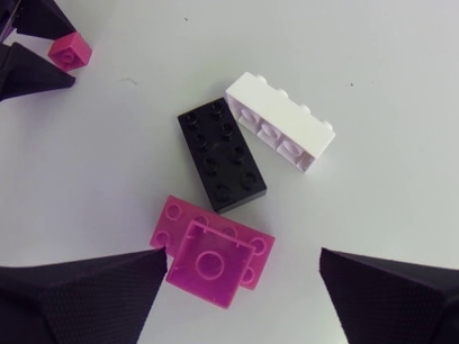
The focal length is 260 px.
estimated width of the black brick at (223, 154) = 3 centimeters
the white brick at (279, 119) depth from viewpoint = 13 centimeters
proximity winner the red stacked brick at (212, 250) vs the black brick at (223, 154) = the red stacked brick
